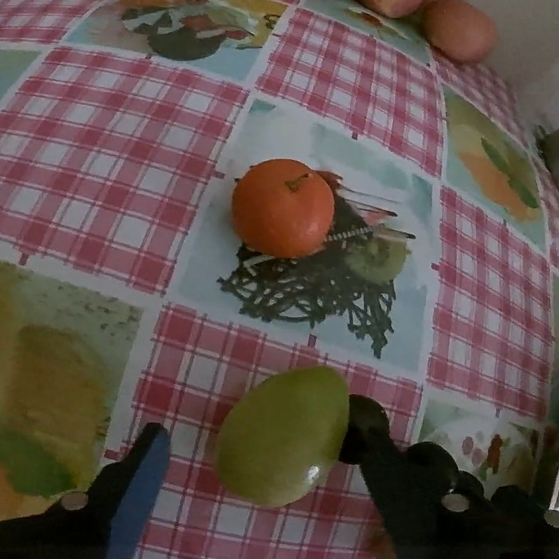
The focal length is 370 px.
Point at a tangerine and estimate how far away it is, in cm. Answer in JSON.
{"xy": [283, 204], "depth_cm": 12.3}
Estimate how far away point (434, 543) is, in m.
0.06
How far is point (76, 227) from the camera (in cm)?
13.1
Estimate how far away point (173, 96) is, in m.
0.15
